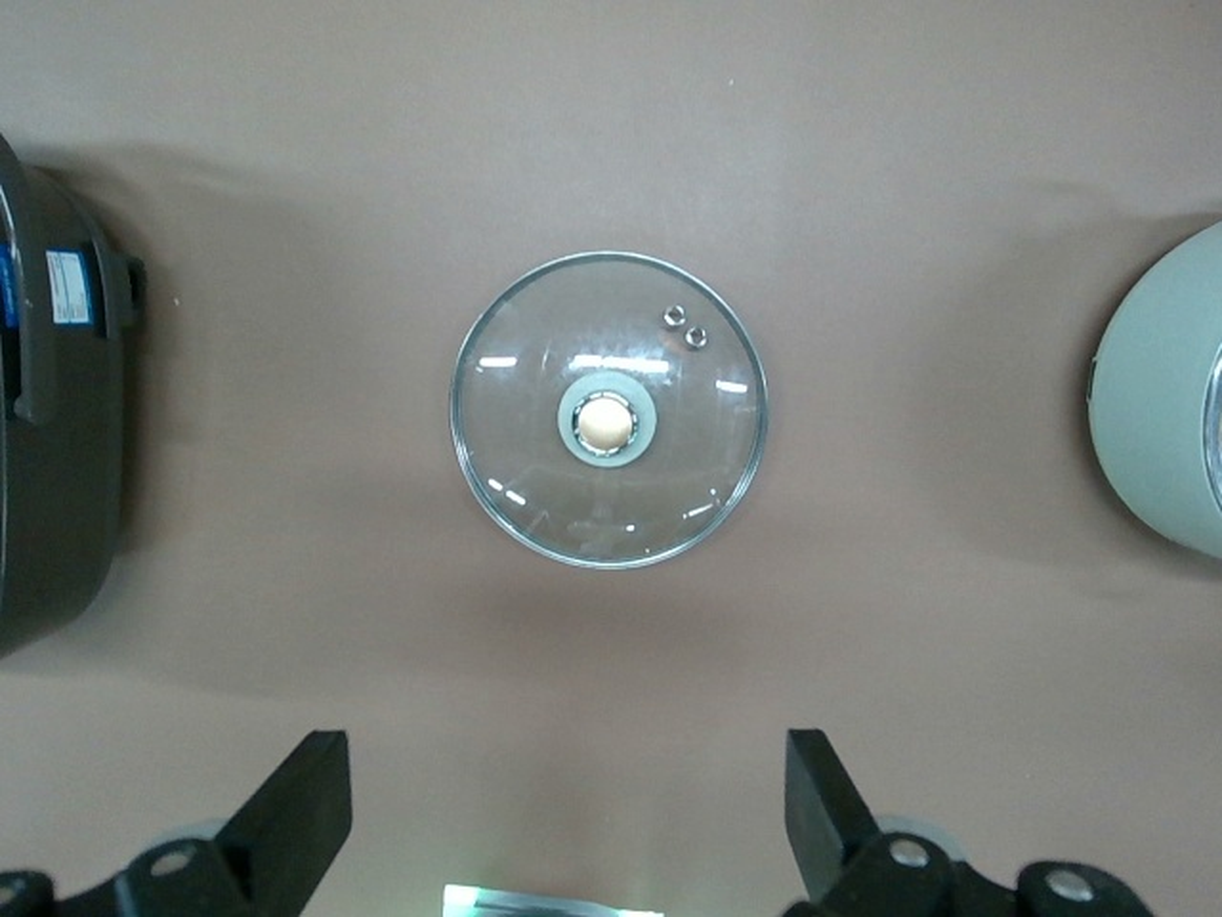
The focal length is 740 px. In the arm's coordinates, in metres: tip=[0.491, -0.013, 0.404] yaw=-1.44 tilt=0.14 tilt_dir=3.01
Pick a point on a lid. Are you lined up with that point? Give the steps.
Lid: pixel (608, 400)
Spot straight below the gripper: (621, 438)
Error right in the image ≈ -0.009 m
Error up in the image ≈ 0.027 m
Image right, in the arm's axes = (cos(yaw), sin(yaw)) = (cos(-1.44), sin(-1.44)) = (0.130, -0.991)
Image up, in the arm's axes = (-sin(yaw), cos(yaw)) = (0.991, 0.130)
Move = error right * image right + error up * image up = -0.009 * (0.130, -0.991) + 0.027 * (0.991, 0.130) = (0.026, 0.012) m
Target = tip + move = (0.491, -0.013) + (0.026, 0.012) = (0.517, -0.001) m
Length of the move = sqrt(0.026^2 + 0.012^2) = 0.029 m
Lined up (within 0.02 m)? 0.029 >= 0.02, so no
